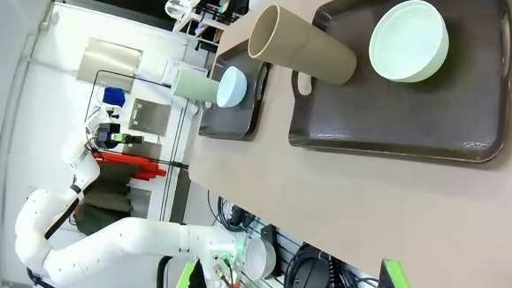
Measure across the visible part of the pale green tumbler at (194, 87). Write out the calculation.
True size ~ 8.0 cm
Edge pixels: (192, 99), (198, 73)
Size in pixels = sqrt((198 - 192)**2 + (99 - 73)**2) = 27 px
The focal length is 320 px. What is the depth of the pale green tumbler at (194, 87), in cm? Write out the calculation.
Distance = focal length * true size / size in pixels = 320 * 8.0 / 27 = 94.8 cm
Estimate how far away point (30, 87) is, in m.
3.26
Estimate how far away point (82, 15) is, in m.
3.46
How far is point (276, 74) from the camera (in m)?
0.73
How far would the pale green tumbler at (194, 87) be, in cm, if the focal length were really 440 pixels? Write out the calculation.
Distance = focal length * true size / size in pixels = 440 * 8.0 / 27 = 130.4 cm
